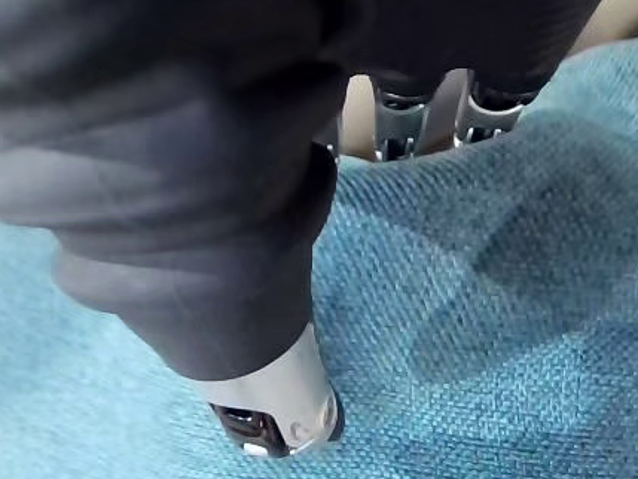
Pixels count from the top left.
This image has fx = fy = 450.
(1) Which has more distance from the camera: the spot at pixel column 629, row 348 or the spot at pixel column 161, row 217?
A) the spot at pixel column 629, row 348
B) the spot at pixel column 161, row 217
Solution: A
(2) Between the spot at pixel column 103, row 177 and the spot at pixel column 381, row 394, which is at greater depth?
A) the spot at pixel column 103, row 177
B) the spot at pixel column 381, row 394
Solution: B
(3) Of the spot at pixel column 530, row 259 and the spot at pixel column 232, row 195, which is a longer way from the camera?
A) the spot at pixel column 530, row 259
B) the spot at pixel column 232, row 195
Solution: A
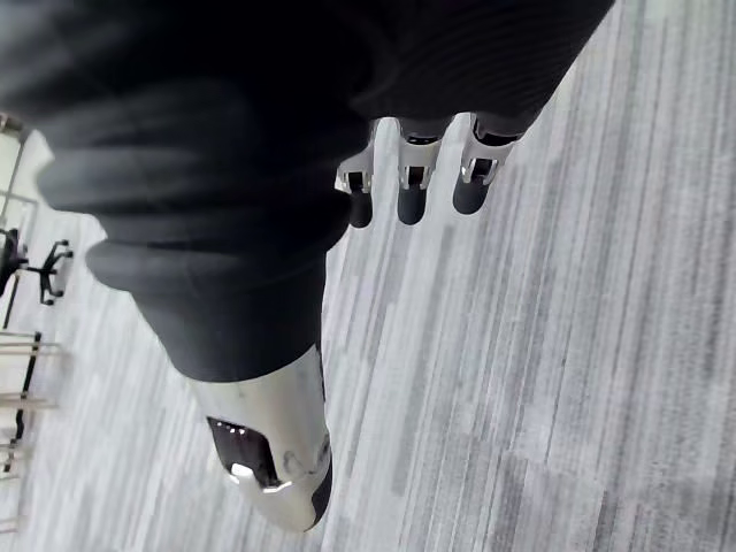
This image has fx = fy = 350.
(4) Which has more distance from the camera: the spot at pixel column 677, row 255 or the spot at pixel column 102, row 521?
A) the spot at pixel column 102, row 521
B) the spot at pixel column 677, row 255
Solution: A
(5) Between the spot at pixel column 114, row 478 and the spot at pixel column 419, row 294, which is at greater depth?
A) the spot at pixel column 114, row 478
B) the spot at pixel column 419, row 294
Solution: A
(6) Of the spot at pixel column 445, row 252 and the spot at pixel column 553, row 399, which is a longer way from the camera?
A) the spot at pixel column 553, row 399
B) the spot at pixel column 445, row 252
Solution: B
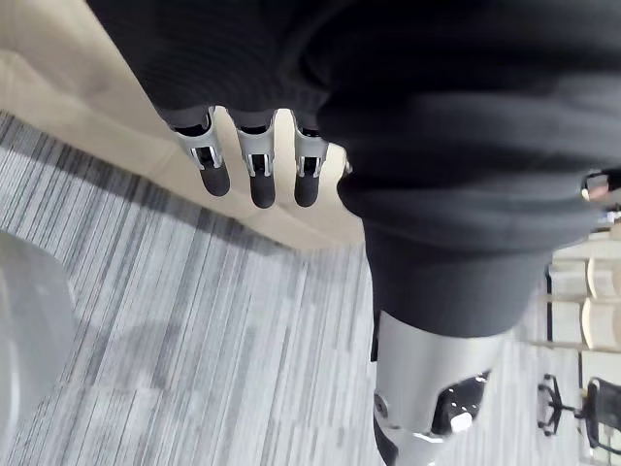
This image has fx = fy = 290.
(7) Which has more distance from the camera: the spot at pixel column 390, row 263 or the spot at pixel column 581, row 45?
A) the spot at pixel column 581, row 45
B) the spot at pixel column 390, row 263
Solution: B
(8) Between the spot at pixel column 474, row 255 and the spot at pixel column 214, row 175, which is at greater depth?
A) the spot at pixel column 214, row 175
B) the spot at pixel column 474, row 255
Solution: A
